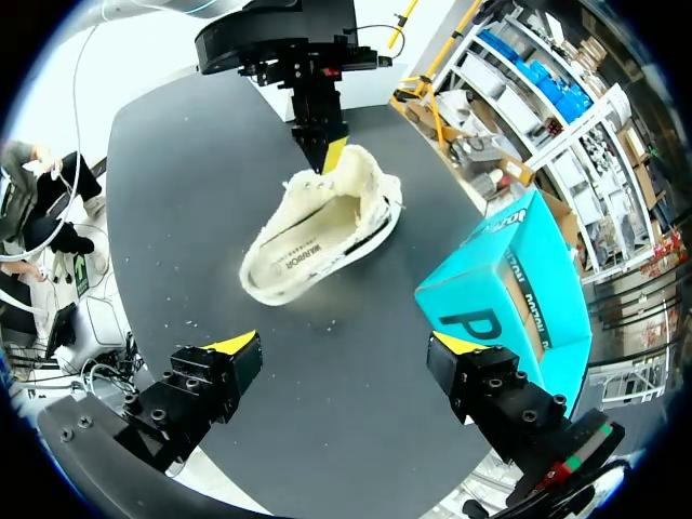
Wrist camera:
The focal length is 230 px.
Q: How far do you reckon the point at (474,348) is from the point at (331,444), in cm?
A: Around 27.3 centimeters
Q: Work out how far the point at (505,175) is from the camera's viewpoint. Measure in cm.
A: Around 140.9 centimeters
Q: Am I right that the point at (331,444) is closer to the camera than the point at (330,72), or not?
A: Nope
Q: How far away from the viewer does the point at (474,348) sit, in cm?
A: Around 8.1 centimeters
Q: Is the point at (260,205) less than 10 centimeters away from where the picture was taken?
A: Nope
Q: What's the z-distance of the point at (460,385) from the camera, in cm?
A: Around 7.2 centimeters
